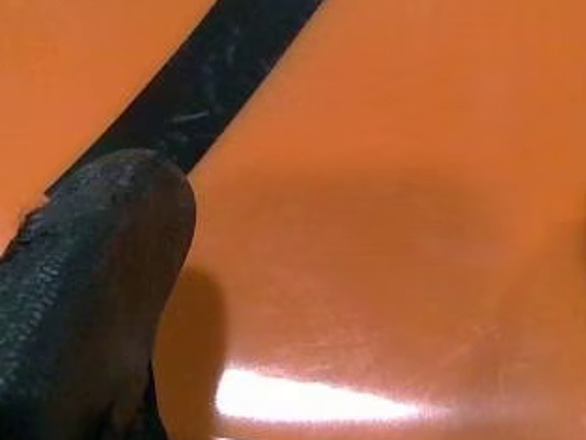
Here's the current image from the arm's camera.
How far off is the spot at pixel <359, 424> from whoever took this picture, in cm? Estimated at 10 cm.
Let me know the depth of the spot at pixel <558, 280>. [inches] Estimated at 4 in.
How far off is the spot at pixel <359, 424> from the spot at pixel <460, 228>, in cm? They're about 3 cm apart.
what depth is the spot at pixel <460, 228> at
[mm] 111 mm.
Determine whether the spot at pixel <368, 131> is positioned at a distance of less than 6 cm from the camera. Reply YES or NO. NO
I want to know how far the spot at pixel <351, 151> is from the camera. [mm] Roughly 120 mm from the viewpoint.
